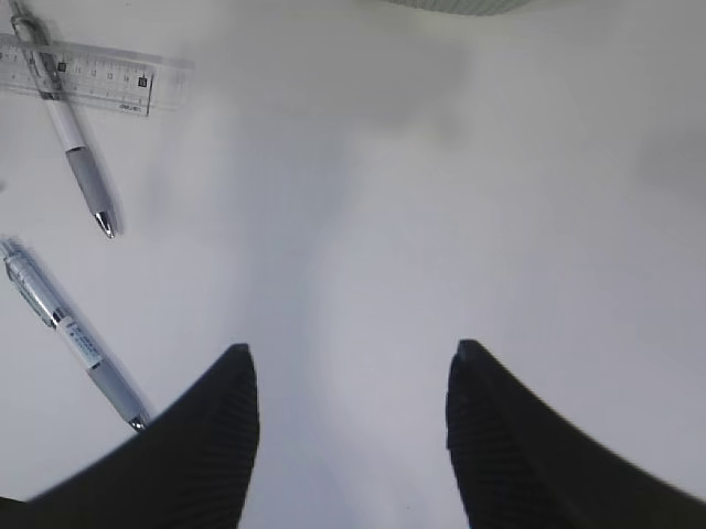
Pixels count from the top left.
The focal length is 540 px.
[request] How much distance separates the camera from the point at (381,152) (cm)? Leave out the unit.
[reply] 32.5
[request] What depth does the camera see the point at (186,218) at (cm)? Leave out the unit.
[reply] 33.0
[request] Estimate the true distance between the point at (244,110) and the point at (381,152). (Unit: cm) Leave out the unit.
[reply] 8.6
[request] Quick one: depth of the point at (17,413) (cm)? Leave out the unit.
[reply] 34.3
